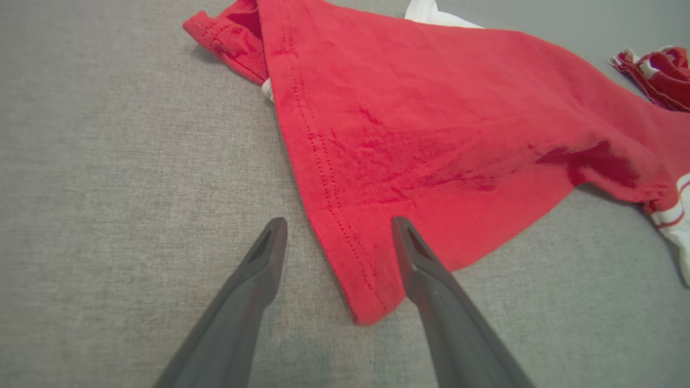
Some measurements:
(1) how about the point at x=498, y=244, is it farther than 90 mm from the camera
Format: JSON
Solution: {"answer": true}
(2) Tell me the distance between the camera and the point at x=613, y=101. Report lengths in millimetres. Format: JSON
Solution: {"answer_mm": 189}
(3) Pick the farther one: the point at x=608, y=166 or the point at x=116, y=243. Format: JSON
Solution: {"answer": "point at x=608, y=166"}
(4) Give me the range from the camera to the point at x=537, y=312. Report lengths in millimetres. Format: JSON
Solution: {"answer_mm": 140}
(5) Which one's further back, the point at x=412, y=229 or the point at x=181, y=142? Format: JSON
Solution: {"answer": "point at x=181, y=142"}
(6) What's the distance between the point at x=537, y=312 and the point at x=608, y=166, in millimetres? Format: JSON
Solution: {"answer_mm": 119}
(7) Estimate how far the point at x=498, y=244 lies from the point at x=412, y=229 in the physical scene. Report lengths in millimetres. Format: JSON
Solution: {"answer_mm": 84}
